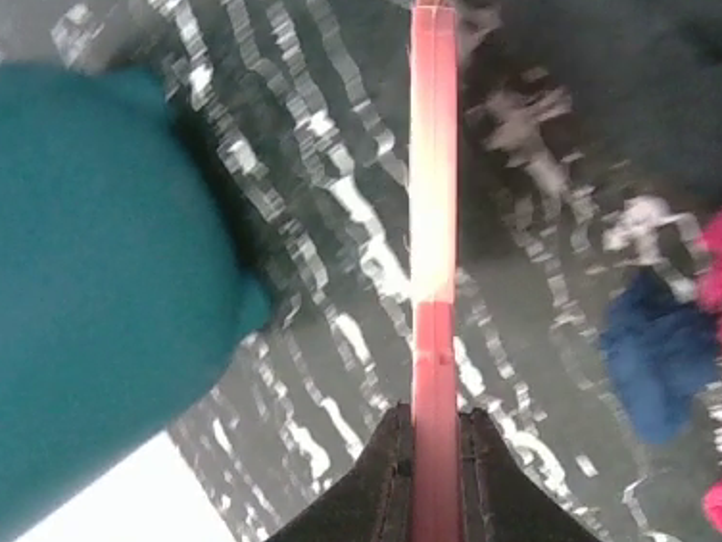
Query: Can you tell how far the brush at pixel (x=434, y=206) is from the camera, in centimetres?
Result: 13.7 cm.
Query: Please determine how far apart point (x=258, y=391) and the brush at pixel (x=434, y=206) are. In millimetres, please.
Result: 372 mm.
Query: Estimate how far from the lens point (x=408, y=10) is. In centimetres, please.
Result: 25.8 cm.
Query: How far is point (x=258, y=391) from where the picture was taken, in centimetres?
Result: 49.0 cm.
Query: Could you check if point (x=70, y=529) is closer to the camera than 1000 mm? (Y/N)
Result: Y.
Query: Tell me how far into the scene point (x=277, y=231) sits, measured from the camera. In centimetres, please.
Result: 38.1 cm.
